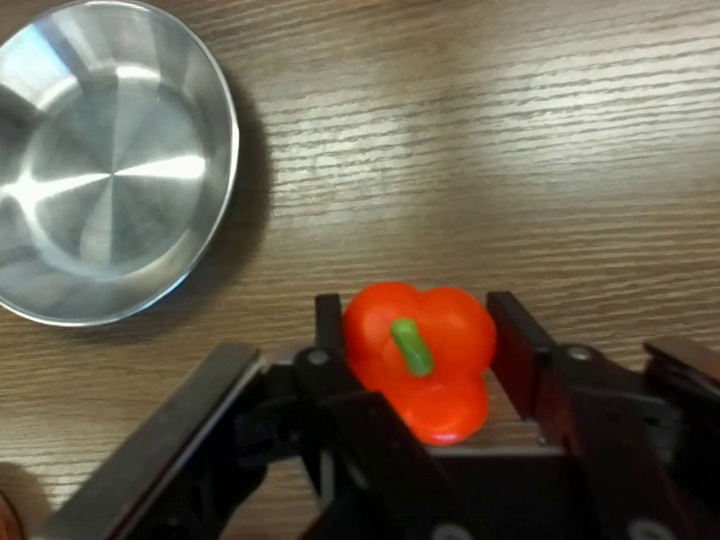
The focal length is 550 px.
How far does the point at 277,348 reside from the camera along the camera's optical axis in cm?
22.4

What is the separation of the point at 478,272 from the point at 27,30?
8.47 inches

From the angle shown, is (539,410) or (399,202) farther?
(399,202)

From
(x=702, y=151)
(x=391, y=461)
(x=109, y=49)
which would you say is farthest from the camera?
(x=109, y=49)

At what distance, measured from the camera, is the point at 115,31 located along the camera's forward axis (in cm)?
22.9

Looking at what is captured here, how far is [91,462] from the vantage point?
23.2 centimetres

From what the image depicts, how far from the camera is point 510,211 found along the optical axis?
0.213m

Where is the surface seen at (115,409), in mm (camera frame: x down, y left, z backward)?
(61, 107, -233)

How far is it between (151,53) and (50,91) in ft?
0.175

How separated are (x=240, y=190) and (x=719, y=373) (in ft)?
0.581

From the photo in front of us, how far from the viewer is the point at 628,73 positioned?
21.1 cm

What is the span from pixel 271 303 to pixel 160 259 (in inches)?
2.04

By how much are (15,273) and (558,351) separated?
8.61 inches

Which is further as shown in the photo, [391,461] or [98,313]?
[98,313]

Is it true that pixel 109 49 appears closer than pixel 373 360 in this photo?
No

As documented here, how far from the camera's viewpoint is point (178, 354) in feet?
0.756

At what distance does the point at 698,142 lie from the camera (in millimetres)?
205

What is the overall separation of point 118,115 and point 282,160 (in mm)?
80

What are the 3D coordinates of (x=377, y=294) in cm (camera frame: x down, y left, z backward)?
(0.7, -0.5, -16.0)

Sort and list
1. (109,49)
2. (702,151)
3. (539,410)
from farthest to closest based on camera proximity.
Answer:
(109,49)
(702,151)
(539,410)

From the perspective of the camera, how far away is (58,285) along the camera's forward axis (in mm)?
232

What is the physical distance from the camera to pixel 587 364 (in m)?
0.126

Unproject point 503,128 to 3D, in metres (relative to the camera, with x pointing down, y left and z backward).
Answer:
(-0.055, -0.055, -0.216)
